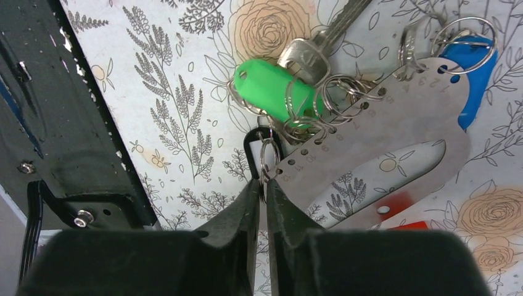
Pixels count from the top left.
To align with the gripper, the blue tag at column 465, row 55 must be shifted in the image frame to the left.
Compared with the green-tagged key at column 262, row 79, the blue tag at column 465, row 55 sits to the right in the photo.
